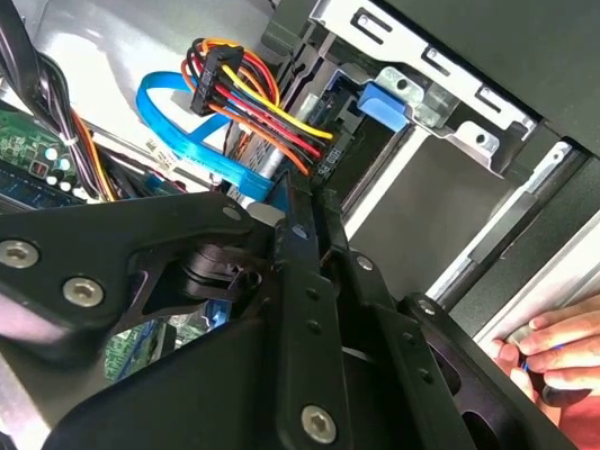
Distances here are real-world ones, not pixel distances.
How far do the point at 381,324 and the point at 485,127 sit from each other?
0.093 meters

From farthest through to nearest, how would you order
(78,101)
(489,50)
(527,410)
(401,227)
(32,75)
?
1. (78,101)
2. (401,227)
3. (32,75)
4. (489,50)
5. (527,410)

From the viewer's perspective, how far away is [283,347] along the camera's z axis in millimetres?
77

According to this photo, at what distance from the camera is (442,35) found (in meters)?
0.129

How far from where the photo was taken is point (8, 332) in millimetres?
66

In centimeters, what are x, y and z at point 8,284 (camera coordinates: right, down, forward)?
(-4.4, 0.9, 6.4)

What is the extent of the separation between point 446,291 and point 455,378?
0.239ft

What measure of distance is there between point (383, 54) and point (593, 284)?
0.382 meters

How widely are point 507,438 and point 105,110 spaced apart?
29.3 centimetres

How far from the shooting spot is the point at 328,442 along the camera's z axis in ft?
0.211

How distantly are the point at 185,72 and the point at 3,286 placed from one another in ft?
0.388

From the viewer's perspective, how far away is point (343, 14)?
0.420ft

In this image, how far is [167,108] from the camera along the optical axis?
0.978 feet

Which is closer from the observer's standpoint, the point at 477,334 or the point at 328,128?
the point at 328,128

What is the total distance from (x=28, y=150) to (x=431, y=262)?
0.852ft

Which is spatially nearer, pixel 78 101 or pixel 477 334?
pixel 477 334

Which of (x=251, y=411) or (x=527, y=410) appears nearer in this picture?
(x=251, y=411)

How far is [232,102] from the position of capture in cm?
15.6

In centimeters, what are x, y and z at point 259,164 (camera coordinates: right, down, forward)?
(-1.7, -2.6, 19.0)

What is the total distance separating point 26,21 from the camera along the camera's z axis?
0.686 ft

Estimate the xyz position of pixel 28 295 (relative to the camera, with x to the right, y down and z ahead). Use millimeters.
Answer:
(-41, 11, 64)

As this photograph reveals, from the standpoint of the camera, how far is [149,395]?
0.064 meters

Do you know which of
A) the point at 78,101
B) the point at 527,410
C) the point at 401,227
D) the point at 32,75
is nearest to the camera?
the point at 527,410
